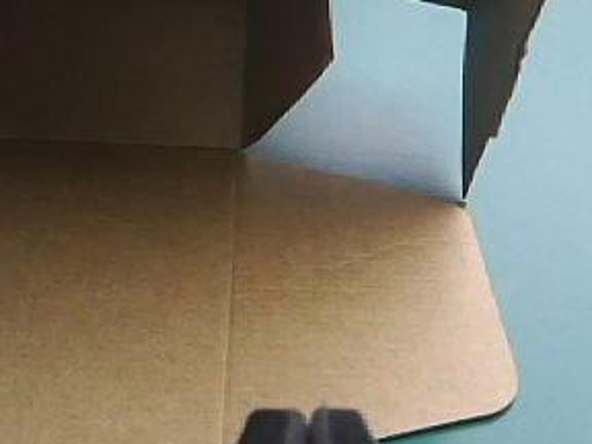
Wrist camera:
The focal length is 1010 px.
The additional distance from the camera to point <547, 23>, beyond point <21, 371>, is twenty-five centimetres.
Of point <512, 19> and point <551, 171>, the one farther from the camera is point <551, 171>.
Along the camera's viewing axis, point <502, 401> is thirty-three centimetres out.
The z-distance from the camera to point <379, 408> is thirty-three centimetres.
